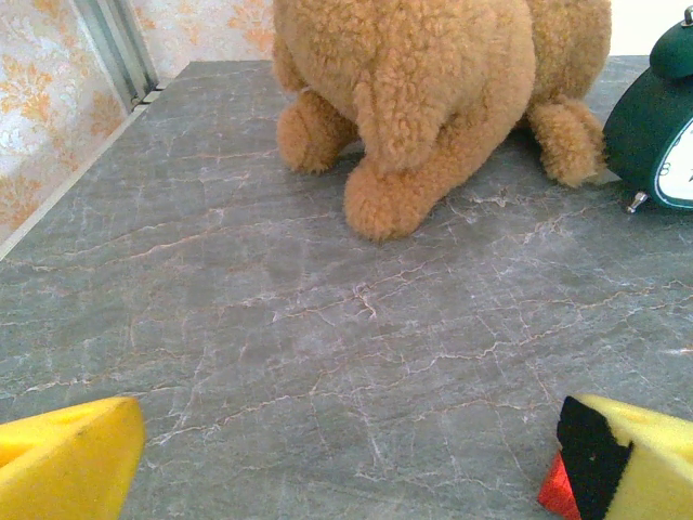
Someone behind the camera has a finger on the green alarm clock. Should I tell them to slide it left or right to reach the brown plush toy?
(1) right
(2) left
Answer: (2)
If the green alarm clock and the brown plush toy were packed into a tray keeping their left-to-right order from the photo, which end would the brown plush toy go in, left or right?
(1) left
(2) right
Answer: (1)
